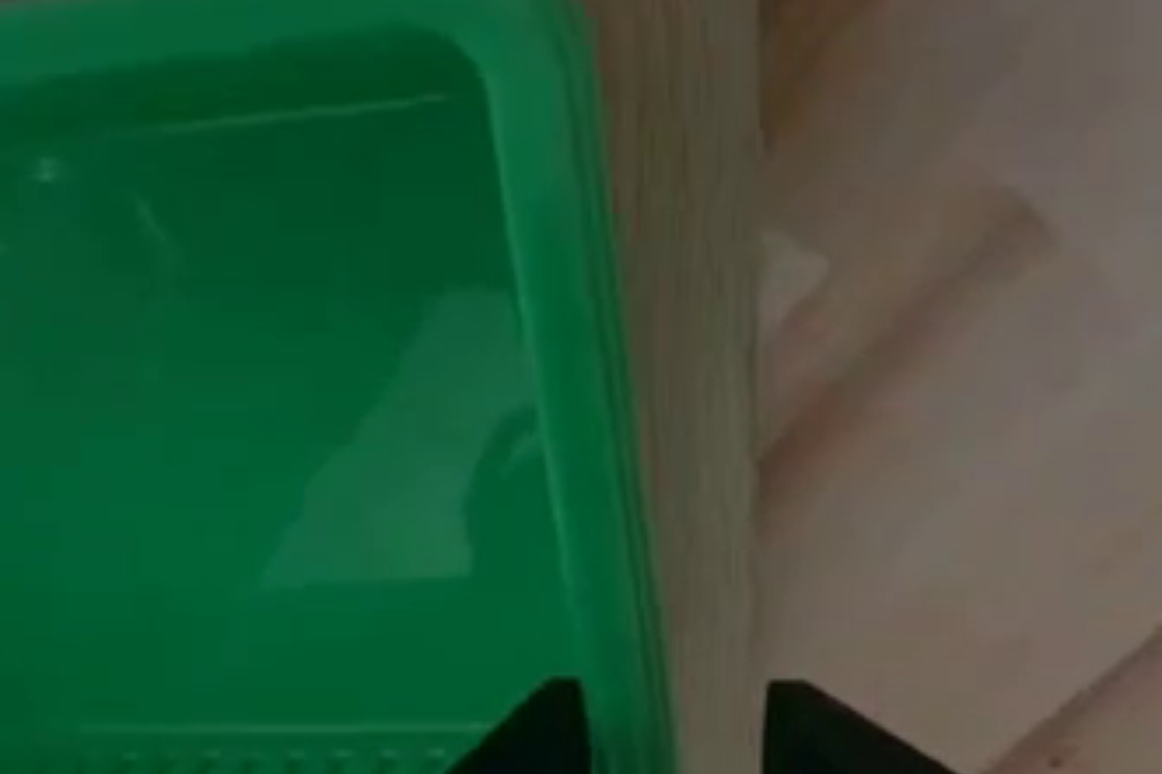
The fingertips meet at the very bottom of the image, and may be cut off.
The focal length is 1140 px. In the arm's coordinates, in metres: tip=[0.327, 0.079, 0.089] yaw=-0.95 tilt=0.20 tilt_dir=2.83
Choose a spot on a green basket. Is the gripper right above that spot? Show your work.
Green basket: at (64, 506)
Going straight down, the gripper lands at: (697, 744)
Error right in the picture ≈ -0.111 m
Error up in the picture ≈ -0.013 m (measured in the arm's xy plane; from this camera angle, the point appears above the landing spot)
Picture right, in the arm's axes = (cos(yaw), sin(yaw)) = (cos(-0.95), sin(-0.95)) = (0.582, -0.813)
Picture up, in the arm's axes = (-sin(yaw), cos(yaw)) = (0.813, 0.582)
Move = error right · picture right + error up · picture up = -0.111 · (0.582, -0.813) + (-0.013) · (0.813, 0.582) = (-0.075, 0.083) m
Goal = tip + move = (0.327, 0.079) + (-0.075, 0.083) = (0.252, 0.162) m
Length of the move = √((-0.075)² + 0.083²) = 0.112 m
Lined up (within 0.02 m)? 0.112 ≥ 0.02, so no
